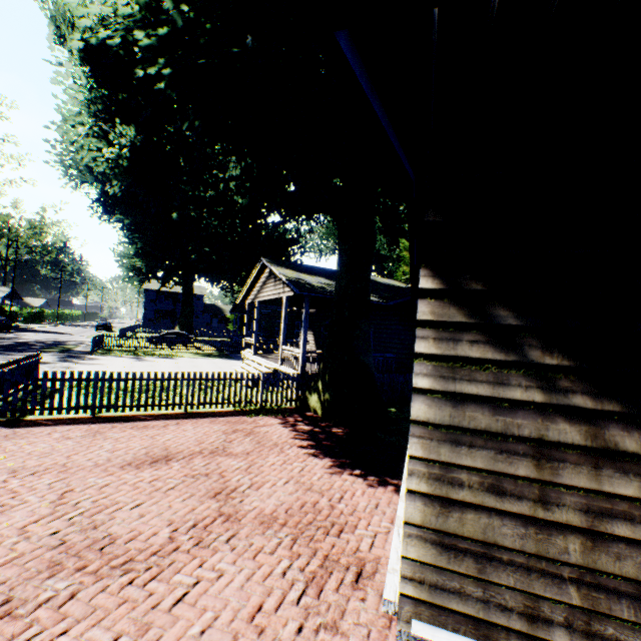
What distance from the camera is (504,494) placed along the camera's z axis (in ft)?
6.76

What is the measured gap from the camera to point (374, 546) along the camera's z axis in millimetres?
4523

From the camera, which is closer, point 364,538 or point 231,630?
point 231,630

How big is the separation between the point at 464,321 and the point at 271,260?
15.9 metres

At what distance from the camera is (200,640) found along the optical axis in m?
3.01

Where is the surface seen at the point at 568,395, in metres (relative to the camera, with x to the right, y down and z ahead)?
(1.53, 0.46, 1.98)

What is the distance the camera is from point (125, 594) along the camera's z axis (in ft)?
11.3

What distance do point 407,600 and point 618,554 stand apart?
4.32ft

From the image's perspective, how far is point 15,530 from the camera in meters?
4.30

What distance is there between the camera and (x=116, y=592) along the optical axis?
136 inches

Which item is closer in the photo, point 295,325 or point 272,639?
point 272,639

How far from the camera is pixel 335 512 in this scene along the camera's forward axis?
5301 millimetres

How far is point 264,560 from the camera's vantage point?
161 inches

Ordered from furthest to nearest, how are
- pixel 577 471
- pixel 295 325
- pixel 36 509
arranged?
pixel 295 325, pixel 36 509, pixel 577 471

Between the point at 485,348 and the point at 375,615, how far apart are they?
3266 millimetres

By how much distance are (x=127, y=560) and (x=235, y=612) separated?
5.25 ft

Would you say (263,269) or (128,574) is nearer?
(128,574)

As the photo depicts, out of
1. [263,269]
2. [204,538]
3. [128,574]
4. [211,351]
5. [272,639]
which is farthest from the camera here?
[211,351]

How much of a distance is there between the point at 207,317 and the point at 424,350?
2574 inches

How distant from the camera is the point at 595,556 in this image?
6.23 feet

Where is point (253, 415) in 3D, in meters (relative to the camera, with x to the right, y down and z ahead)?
(-2.17, 3.08, 10.44)

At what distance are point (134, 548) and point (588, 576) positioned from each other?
4.78m

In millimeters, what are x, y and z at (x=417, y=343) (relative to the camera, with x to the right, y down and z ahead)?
(686, 160, 2273)
